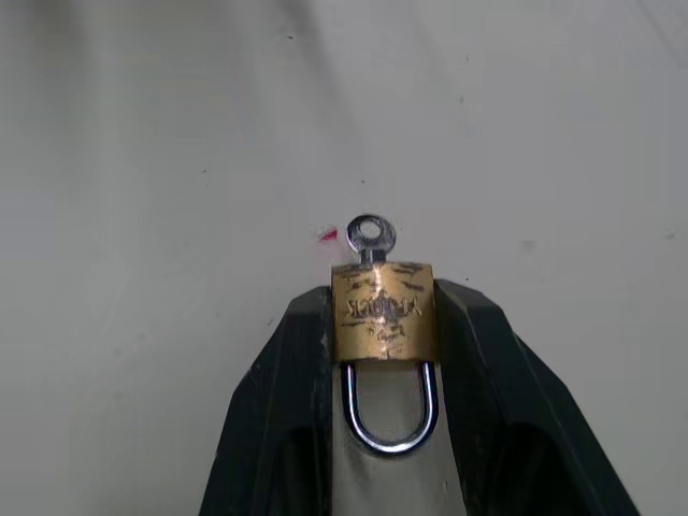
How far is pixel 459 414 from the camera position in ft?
0.248

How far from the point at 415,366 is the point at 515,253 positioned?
0.201 ft

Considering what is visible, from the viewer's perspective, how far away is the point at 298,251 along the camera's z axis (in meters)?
0.119

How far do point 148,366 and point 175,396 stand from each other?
1.0 cm

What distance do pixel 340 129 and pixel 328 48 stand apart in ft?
0.118

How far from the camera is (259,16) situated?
0.153m

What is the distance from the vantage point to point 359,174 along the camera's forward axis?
0.134m

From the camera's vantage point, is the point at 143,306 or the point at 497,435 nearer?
the point at 497,435

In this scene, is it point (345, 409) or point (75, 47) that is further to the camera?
point (75, 47)

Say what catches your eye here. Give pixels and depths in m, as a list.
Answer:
- key (370, 237): 0.114 m
- padlock (383, 313): 0.094 m

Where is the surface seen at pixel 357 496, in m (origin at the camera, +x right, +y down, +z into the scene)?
(0.004, 0.054, 0.094)

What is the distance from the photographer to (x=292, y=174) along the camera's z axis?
130 mm

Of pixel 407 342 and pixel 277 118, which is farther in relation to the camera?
pixel 277 118

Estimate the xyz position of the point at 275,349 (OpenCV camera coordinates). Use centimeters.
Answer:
(-1.1, 1.6, 7.2)

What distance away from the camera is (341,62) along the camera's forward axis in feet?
0.501

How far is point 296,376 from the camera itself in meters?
0.068

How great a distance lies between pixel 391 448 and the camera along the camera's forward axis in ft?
0.284

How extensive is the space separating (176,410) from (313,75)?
0.380 feet
